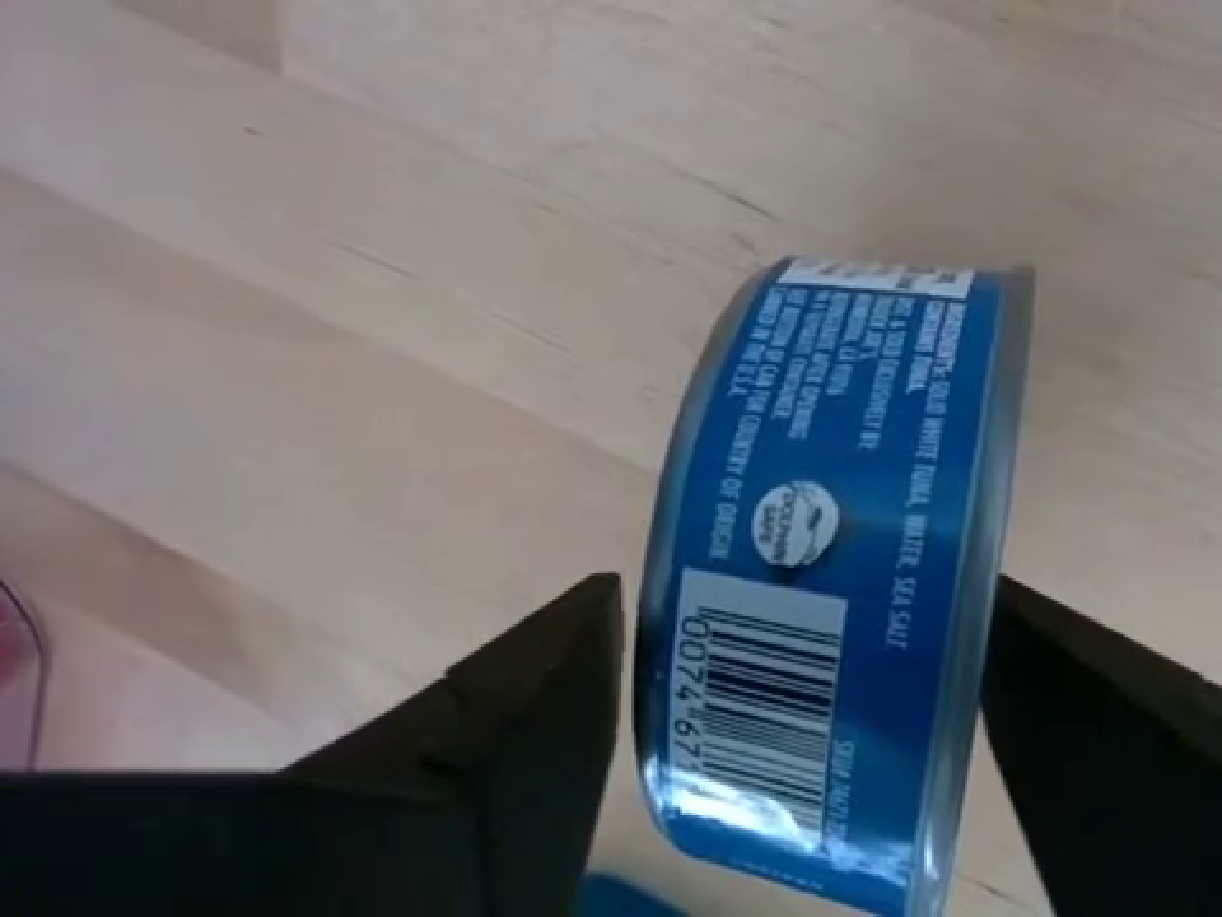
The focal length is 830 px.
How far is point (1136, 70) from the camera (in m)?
0.138
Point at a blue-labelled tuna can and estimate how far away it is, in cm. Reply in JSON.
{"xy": [823, 551], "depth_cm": 8.0}
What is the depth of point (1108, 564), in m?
0.168
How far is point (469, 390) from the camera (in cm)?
20.1
